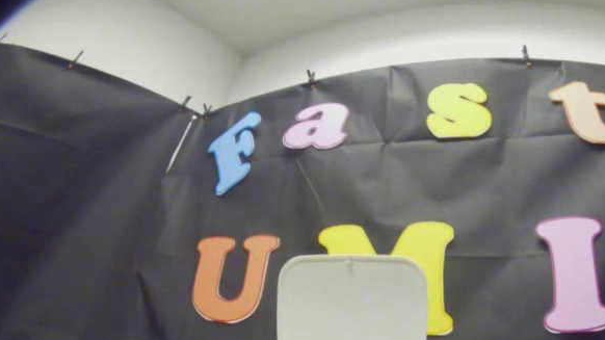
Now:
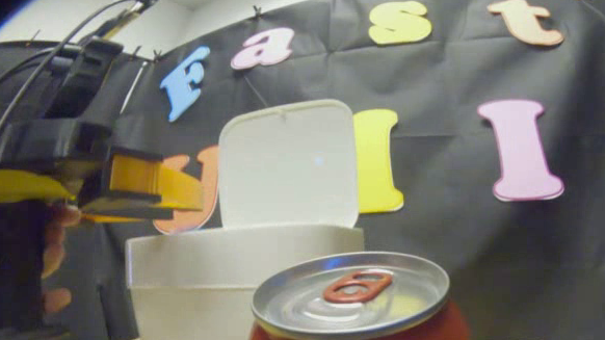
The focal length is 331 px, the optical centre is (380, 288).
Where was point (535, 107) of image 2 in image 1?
[593, 226]
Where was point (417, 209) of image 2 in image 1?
[465, 335]
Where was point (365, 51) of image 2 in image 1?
[422, 145]
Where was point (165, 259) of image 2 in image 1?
out of view
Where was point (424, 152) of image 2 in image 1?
[478, 274]
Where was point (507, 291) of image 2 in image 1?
out of view
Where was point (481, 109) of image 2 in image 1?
[539, 228]
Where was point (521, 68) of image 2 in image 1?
[580, 173]
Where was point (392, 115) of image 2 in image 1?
[448, 230]
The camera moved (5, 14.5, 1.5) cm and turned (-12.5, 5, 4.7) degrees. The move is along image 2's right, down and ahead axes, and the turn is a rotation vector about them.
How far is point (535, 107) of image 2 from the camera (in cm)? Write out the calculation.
Same point in image 1: (593, 226)
Lens distortion: too large to triangulate
Depth by eye ≈ 61.8 cm
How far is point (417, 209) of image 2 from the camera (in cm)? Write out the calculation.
Same point in image 1: (465, 335)
Lens distortion: too large to triangulate
Depth by eye ≈ 72.9 cm
